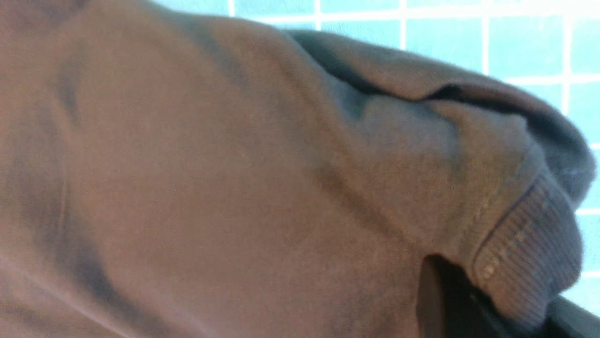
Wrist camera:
More than 11 cm between the camera and the point at 367,33? True or false?
Answer: true
Report the depth value at the point at 283,22.
Answer: Maybe 22.5 cm.
Work out how far the point at 580,102 is from the camera's viewpoint.
Answer: Around 23.1 cm.
How far is the point at 464,35 from the point at 367,33?
Answer: It comes to 5.1 cm.
